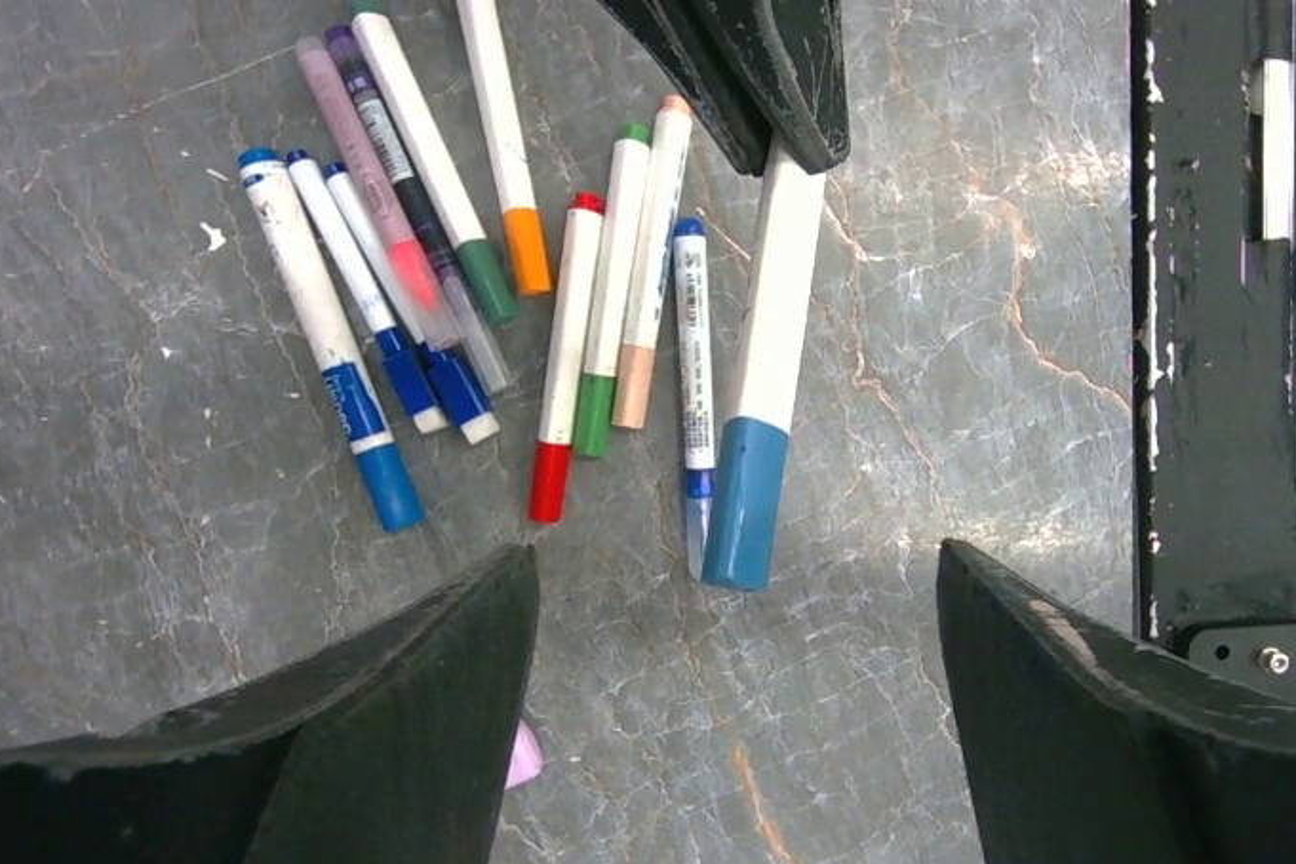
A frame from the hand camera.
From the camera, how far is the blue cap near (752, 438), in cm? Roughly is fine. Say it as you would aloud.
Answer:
fifteen centimetres
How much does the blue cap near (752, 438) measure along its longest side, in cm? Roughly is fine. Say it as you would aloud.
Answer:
three centimetres
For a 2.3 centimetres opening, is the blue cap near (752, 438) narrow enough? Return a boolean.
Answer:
true
